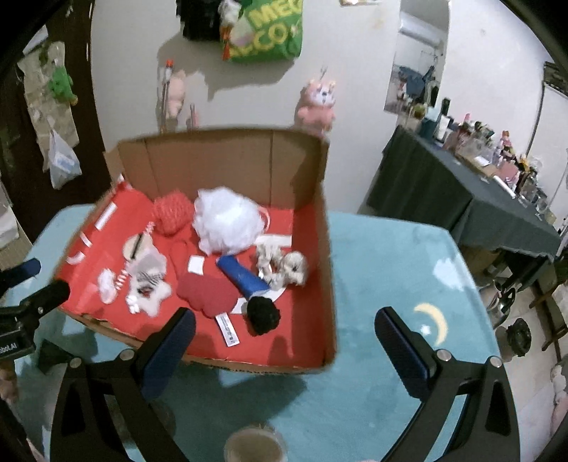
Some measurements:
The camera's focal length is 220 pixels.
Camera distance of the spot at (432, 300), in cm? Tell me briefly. The spot at (432, 300) sits 25.2 cm from the camera.
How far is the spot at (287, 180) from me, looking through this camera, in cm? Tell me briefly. The range from the camera to the spot at (287, 180) is 31.7 cm.
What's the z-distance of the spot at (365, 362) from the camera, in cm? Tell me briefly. Measured from the camera, the spot at (365, 362) is 19.9 cm away.
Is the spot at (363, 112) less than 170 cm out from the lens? yes
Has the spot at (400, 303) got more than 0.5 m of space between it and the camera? no
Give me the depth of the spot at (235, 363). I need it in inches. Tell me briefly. The spot at (235, 363) sits 6.9 in from the camera.
